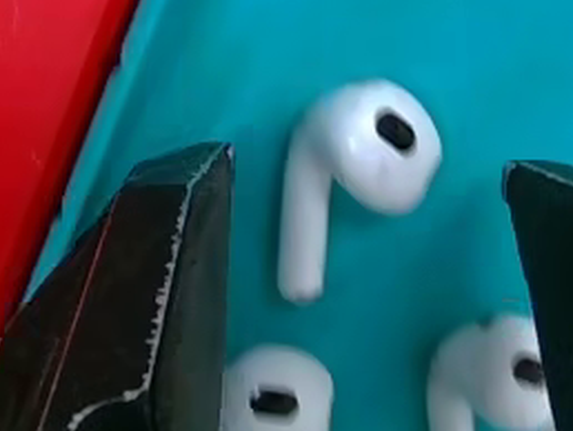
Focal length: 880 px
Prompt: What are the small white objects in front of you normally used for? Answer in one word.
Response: Listening

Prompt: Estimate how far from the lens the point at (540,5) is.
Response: About 10.9 centimetres

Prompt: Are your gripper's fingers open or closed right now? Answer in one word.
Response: Open

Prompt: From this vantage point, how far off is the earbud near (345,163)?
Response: About 10.2 centimetres

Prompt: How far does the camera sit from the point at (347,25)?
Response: About 10.9 centimetres

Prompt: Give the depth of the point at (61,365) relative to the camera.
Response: About 6.5 centimetres

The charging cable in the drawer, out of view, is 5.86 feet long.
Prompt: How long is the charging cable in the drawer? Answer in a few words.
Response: 5.86 feet

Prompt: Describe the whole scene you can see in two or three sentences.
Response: Three white earbuds with dark oval openings lie on a teal surface, two of them only partly in view. Dark gripper fingers reach in from the left and right, the left one with worn, ragged edges. A bright red area fills the upper left corner.

